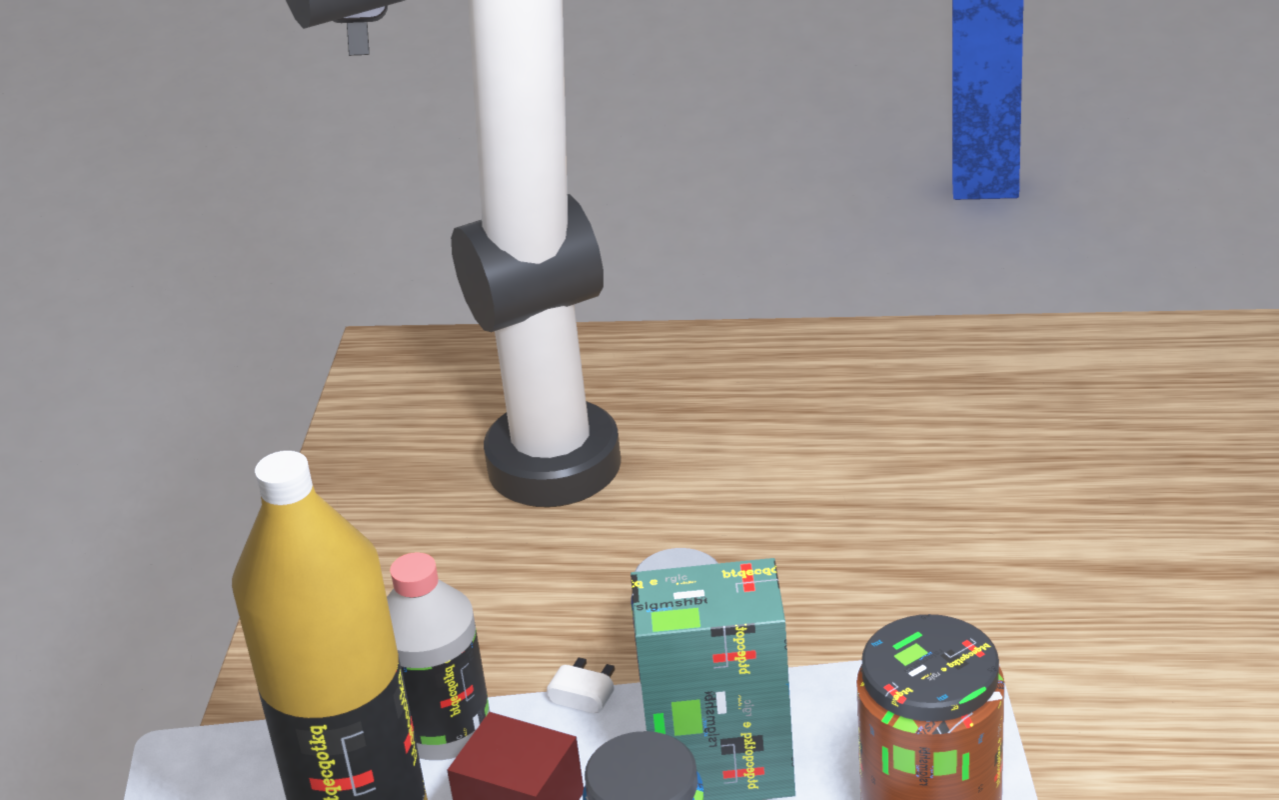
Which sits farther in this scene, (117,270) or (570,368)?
(117,270)

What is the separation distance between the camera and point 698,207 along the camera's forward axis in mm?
3674

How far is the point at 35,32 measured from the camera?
449.2 centimetres

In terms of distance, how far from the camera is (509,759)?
137.9 cm

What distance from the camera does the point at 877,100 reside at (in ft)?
12.903

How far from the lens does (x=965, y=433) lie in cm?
170.8

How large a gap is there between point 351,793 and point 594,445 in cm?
44.2

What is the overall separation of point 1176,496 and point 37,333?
237.3cm

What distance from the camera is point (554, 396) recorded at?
1639mm

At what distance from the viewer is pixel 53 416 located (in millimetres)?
3322

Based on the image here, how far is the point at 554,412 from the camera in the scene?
1647 mm

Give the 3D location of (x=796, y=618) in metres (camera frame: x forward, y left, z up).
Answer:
(1.545, -0.114, -0.159)

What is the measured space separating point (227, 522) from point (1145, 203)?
1.605 meters

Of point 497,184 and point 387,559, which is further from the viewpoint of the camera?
point 387,559

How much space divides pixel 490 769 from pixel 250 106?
294.6 cm

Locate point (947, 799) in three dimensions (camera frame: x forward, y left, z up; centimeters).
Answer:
(128.3, -18.6, -24.1)

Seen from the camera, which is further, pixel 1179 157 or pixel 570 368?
pixel 1179 157
